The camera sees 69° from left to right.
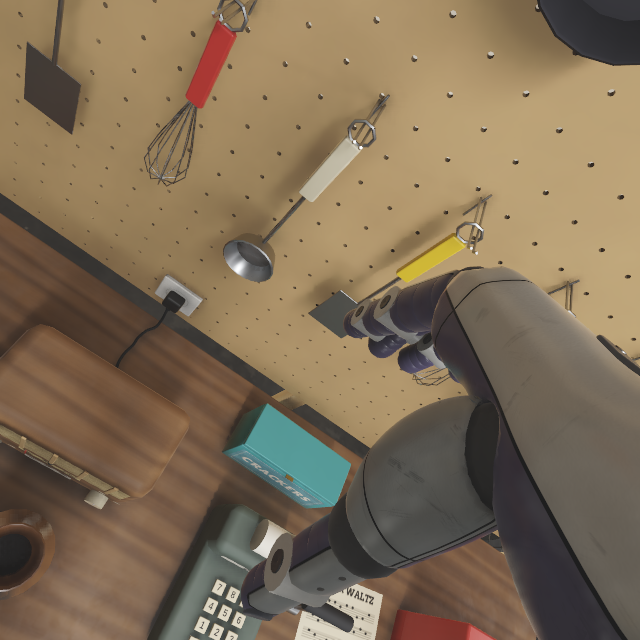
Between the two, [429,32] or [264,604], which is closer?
[264,604]

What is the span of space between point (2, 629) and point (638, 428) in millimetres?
961

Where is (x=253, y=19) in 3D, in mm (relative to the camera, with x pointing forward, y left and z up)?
(478, 69, 311)

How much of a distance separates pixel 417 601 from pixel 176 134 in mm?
1145

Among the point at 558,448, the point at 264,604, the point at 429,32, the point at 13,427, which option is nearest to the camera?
the point at 558,448

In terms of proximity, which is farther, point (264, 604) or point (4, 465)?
point (4, 465)

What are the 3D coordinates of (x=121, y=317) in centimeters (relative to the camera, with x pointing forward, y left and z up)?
(98.6, 42.4, 0.5)

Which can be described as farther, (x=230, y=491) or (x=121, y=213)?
(x=230, y=491)

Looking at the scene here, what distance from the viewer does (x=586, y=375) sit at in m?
0.084

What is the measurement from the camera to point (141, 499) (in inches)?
34.75

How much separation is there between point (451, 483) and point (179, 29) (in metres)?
0.584

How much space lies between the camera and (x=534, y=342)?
97mm

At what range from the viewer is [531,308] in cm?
10.9

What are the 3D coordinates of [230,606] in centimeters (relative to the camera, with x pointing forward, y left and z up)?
(83.0, 16.1, -51.5)

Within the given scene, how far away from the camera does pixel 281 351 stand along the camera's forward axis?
0.958 m

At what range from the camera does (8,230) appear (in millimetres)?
928

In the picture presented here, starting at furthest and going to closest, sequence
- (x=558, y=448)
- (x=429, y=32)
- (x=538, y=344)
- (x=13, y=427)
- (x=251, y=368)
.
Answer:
(x=251, y=368) > (x=13, y=427) > (x=429, y=32) > (x=538, y=344) > (x=558, y=448)

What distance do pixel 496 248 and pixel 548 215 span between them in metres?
0.074

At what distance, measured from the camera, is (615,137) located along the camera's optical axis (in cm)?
43.8

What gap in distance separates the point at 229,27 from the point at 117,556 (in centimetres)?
85.1

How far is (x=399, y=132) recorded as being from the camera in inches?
20.15

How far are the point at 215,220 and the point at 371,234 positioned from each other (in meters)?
0.258

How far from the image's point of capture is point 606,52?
33.2 cm
